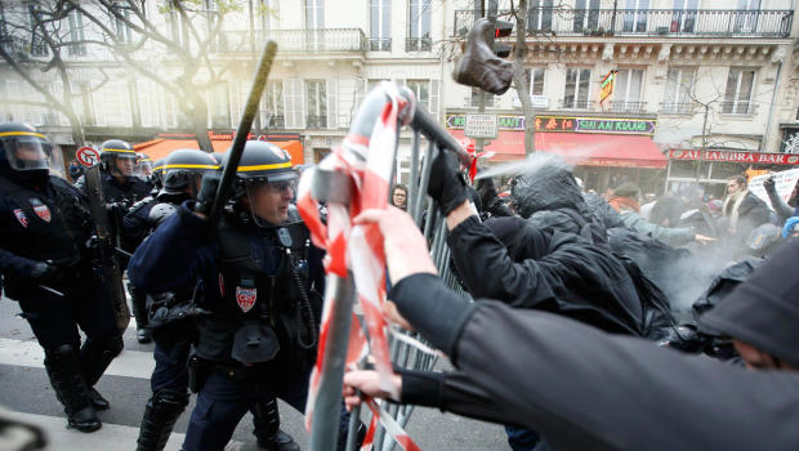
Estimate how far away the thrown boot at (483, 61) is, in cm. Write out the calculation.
Opposite edges: (496, 22), (474, 88)
Physical span: about 26.1 cm
Apparent span = sqrt((496 - 474)^2 + (88 - 22)^2) = 70 px
Focal length: about 380 px
Distance = focal length * physical span / apparent span = 380 * 26.1 / 70 = 141.7 cm
